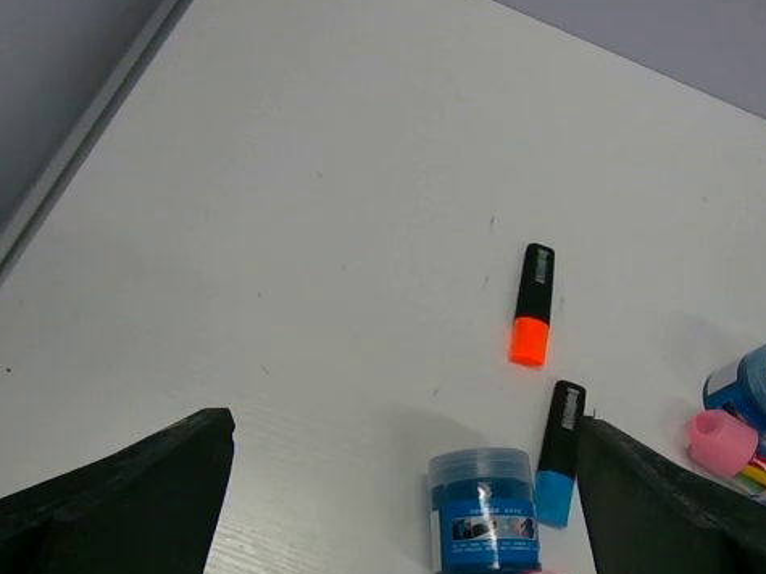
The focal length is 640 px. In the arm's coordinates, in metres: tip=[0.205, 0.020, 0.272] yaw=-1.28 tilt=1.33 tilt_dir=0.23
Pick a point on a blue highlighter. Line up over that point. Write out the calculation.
Blue highlighter: at (557, 468)
Spot straight below the gripper: (299, 564)
Offset right in the picture: about 0.165 m
Offset up in the picture: about 0.069 m
Picture right, in the arm's axes = (cos(yaw), sin(yaw)) = (cos(-1.28), sin(-1.28)) = (0.287, -0.958)
Picture up, in the arm's axes = (-sin(yaw), cos(yaw)) = (0.958, 0.287)
Move = offset right * picture right + offset up * picture up = 0.165 * (0.287, -0.958) + 0.069 * (0.958, 0.287) = (0.113, -0.138) m
New position = tip + move = (0.205, 0.020) + (0.113, -0.138) = (0.318, -0.118) m
Distance to move = sqrt(0.113^2 + (-0.138)^2) = 0.178 m
Lined up before moving (within 0.02 m)? 0.178 >= 0.02, so no
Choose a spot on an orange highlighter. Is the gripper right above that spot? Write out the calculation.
Orange highlighter: at (531, 323)
Spot straight below the gripper: (299, 564)
Offset right in the picture: about 0.151 m
Offset up in the picture: about 0.176 m
Picture right, in the arm's axes = (cos(yaw), sin(yaw)) = (cos(-1.28), sin(-1.28)) = (0.287, -0.958)
Picture up, in the arm's axes = (-sin(yaw), cos(yaw)) = (0.958, 0.287)
Move = offset right * picture right + offset up * picture up = 0.151 * (0.287, -0.958) + 0.176 * (0.958, 0.287) = (0.212, -0.094) m
New position = tip + move = (0.205, 0.020) + (0.212, -0.094) = (0.417, -0.074) m
Distance to move = sqrt(0.212^2 + (-0.094)^2) = 0.232 m
Lined up (within 0.02 m)? 0.232 >= 0.02, so no
